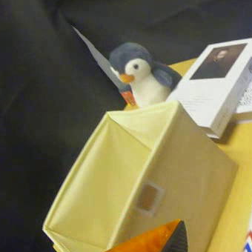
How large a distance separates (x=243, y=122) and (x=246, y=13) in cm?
42.4

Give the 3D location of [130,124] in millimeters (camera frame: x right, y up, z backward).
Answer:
(9, 4, -441)

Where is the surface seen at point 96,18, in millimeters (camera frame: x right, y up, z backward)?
(-185, 535, -1016)

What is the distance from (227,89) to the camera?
0.42 metres

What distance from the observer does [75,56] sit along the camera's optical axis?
1.21 meters

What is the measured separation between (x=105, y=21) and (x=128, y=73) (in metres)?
0.59

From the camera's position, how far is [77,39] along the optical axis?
47.45 inches

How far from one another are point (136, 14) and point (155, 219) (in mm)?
860

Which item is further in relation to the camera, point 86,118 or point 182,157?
point 86,118

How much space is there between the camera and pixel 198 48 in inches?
32.79

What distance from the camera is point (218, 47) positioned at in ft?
1.93

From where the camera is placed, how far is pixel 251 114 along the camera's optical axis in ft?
1.32

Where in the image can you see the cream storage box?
(133, 184)

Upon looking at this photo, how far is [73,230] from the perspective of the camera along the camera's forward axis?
1.282 ft

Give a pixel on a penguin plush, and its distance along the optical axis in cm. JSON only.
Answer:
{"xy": [141, 74], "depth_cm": 57.8}

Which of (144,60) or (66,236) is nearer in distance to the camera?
(66,236)

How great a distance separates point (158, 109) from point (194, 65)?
32.7cm

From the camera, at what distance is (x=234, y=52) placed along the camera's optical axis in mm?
511

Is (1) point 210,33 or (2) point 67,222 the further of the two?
(1) point 210,33
